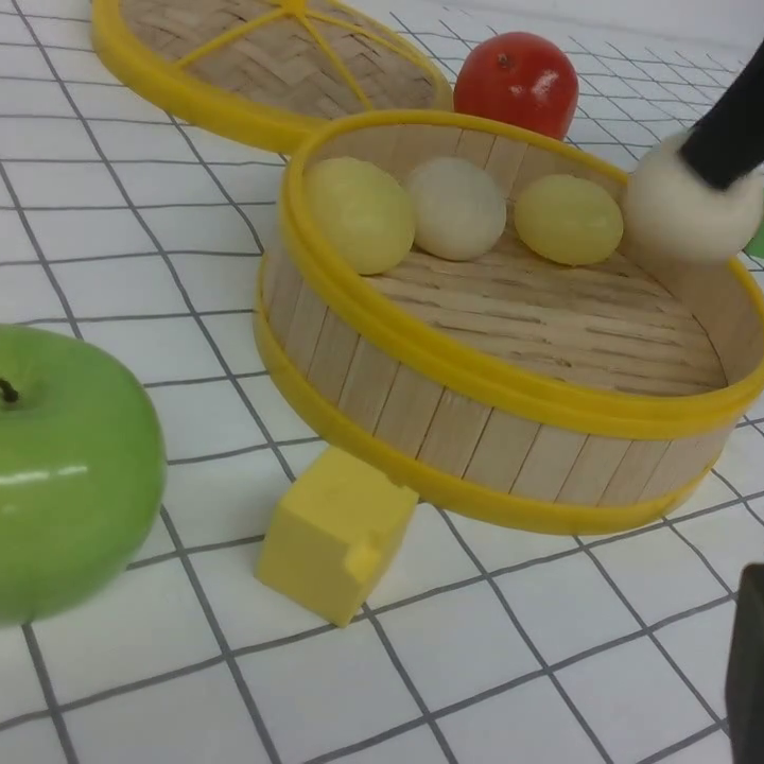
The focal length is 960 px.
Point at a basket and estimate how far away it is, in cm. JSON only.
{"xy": [259, 67], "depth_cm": 53.7}
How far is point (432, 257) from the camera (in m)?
0.432
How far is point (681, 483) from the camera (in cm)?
37.7
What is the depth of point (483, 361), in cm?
31.5
